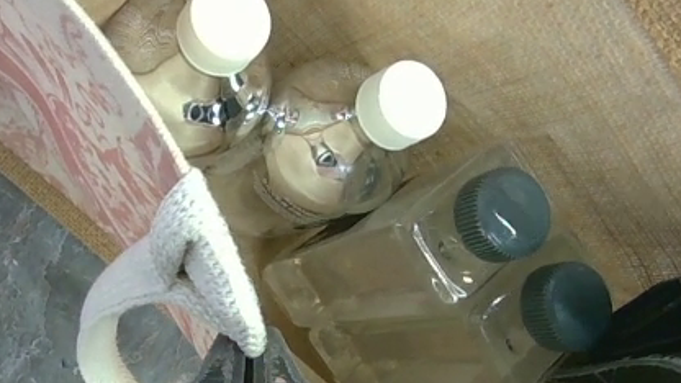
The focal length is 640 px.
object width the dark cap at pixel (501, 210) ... 0.04 m
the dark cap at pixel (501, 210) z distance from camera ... 0.24 m
